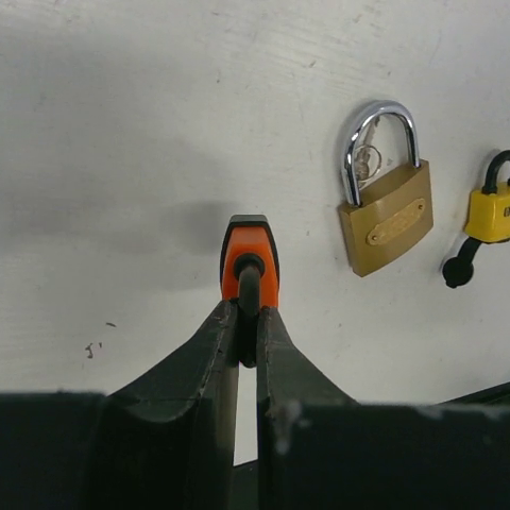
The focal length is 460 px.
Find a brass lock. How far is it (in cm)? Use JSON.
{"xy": [388, 209], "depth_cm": 27.3}
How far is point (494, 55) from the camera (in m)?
0.30
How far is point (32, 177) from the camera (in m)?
0.18
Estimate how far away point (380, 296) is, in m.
0.33
